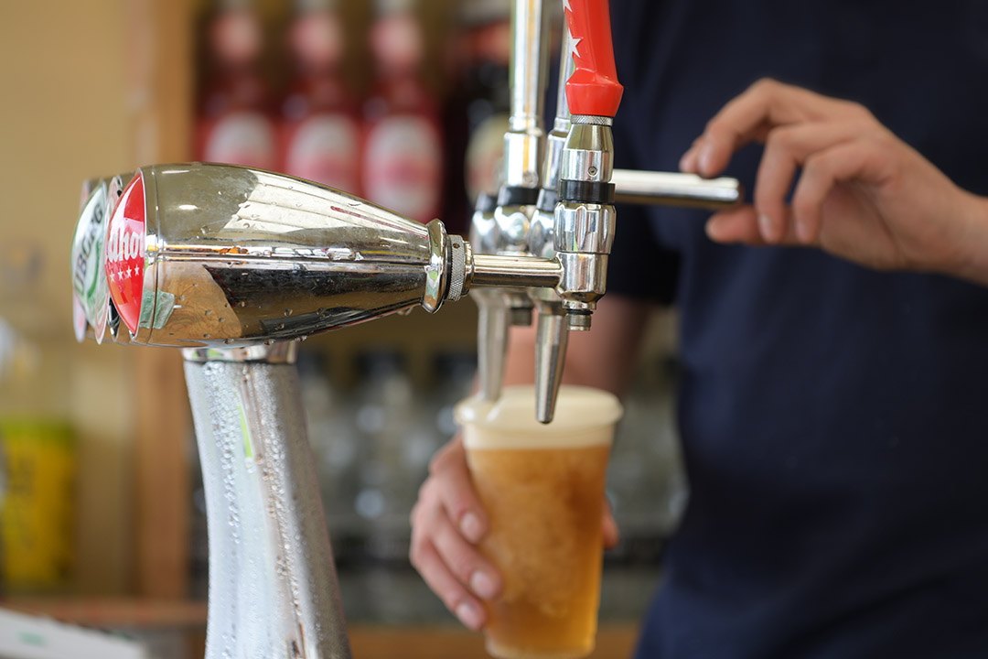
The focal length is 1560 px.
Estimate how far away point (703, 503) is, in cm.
141.3
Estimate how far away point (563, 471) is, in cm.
99.0
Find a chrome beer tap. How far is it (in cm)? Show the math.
Pixel: (545, 249)
Edge pixels: (542, 421), (566, 29)
Size in the image = sqrt((566 - 542)**2 + (421 - 29)**2) = 393 px
Physical size ~ 21.6 cm
Depth = focal length * physical size / size in the image = 1560 * 21.6 / 393 = 85.7 cm
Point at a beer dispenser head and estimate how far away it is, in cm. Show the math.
Pixel: (274, 258)
Edge pixels: (73, 265), (559, 270)
Size in the image = sqrt((559 - 73)**2 + (270 - 265)**2) = 486 px
Physical size ~ 24.0 cm
Depth = focal length * physical size / size in the image = 1560 * 24.0 / 486 = 77.0 cm
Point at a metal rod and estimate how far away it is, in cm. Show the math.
Pixel: (675, 189)
Edge pixels: (612, 182), (743, 195)
Size in the image = sqrt((743 - 612)**2 + (195 - 182)**2) = 132 px
Physical size ~ 8.1 cm
Depth = focal length * physical size / size in the image = 1560 * 8.1 / 132 = 95.7 cm
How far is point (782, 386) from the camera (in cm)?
135.5
